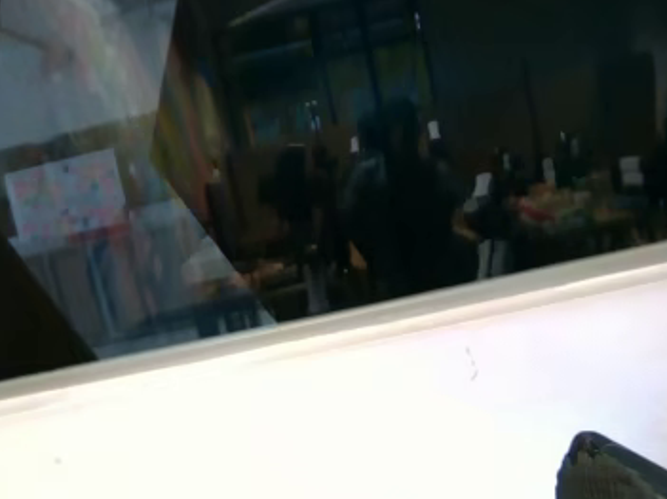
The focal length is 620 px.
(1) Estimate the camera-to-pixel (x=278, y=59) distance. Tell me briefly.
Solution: The camera is 613 mm from pixel (x=278, y=59).
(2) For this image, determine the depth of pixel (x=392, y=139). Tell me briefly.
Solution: It's 635 mm away.
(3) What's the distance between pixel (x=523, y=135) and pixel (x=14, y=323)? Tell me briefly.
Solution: Somewhere around 569 mm.
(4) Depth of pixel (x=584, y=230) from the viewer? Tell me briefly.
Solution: I'd estimate 667 mm.
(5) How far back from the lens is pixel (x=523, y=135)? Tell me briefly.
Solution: Estimated at 646 mm.
